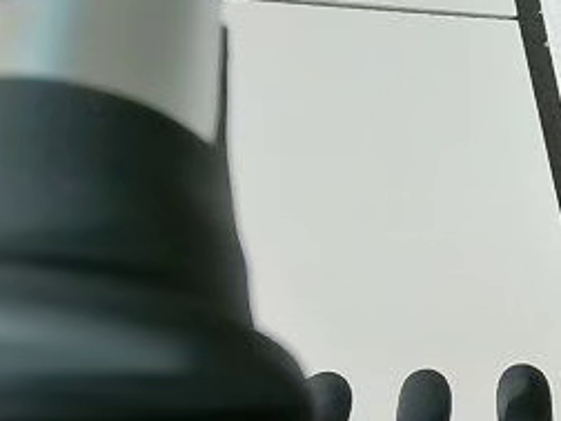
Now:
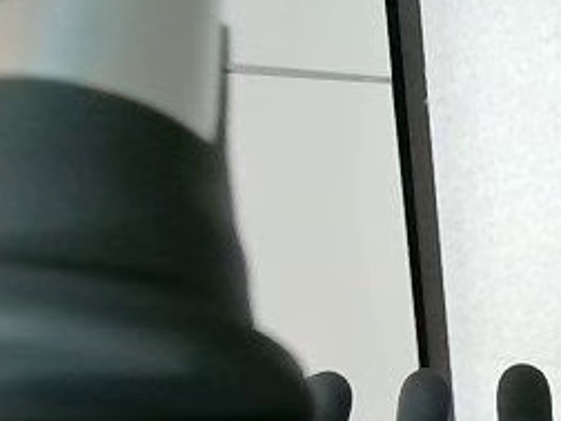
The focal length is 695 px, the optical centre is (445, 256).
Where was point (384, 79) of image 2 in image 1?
[509, 17]
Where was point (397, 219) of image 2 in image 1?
[542, 168]
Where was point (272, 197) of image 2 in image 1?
[424, 147]
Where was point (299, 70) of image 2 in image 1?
[429, 9]
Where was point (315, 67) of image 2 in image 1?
[443, 6]
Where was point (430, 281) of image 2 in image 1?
out of view
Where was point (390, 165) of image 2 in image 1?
[527, 110]
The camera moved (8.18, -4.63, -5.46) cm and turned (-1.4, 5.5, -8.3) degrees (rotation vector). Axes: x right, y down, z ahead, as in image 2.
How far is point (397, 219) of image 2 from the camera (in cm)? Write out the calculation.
In image 1: (542, 168)
Lens distortion: small
Corrected for the turn = (542, 168) rotated by (1.4, -5.5, 8.3) degrees = (488, 162)
Parallax in x = 488 - 397 = 91 px
Pixels from centre = 488 - 445 = 43 px
Depth = (focal length * move right - pixels from centre * move ahead) / parallax = (695 * 8.18 - 43 * (-5.46)) / 91 = (5685.1 - (-234.78)) / 91 = 5919.88 / 91 = 65.1 cm
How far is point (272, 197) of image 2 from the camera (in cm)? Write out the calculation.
In image 1: (424, 147)
Lens distortion: small
Corrected for the turn = (424, 147) rotated by (1.4, -5.5, 8.3) degrees = (374, 122)
Parallax in x = 374 - 272 = 102 px
Pixels from centre = 374 - 445 = -71 px
Depth = (focal length * move right - pixels from centre * move ahead) / parallax = (695 * 8.18 - (-71) * (-5.46)) / 102 = (5685.1 - 387.66) / 102 = 5297.44 / 102 = 51.9 cm
